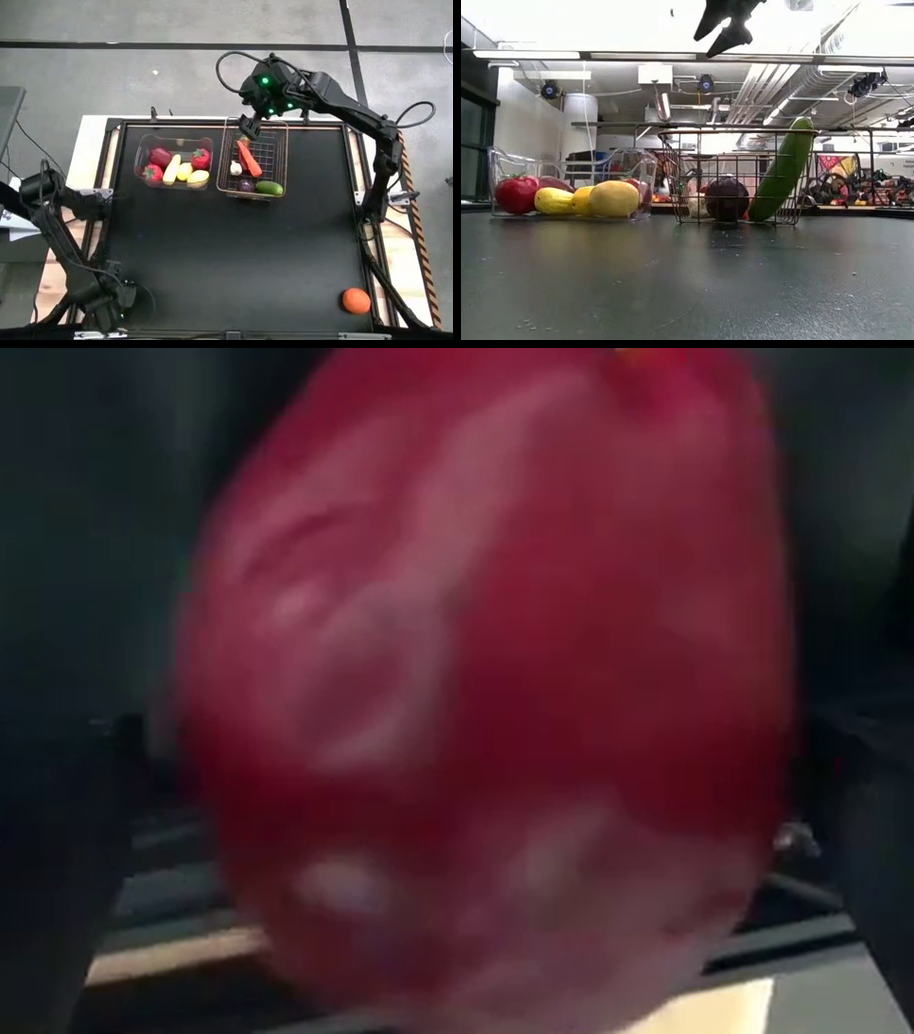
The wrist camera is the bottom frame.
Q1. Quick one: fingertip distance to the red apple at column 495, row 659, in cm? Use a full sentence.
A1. The gap between the jaw tips and the red apple at column 495, row 659 is about 2.3 centimeters.

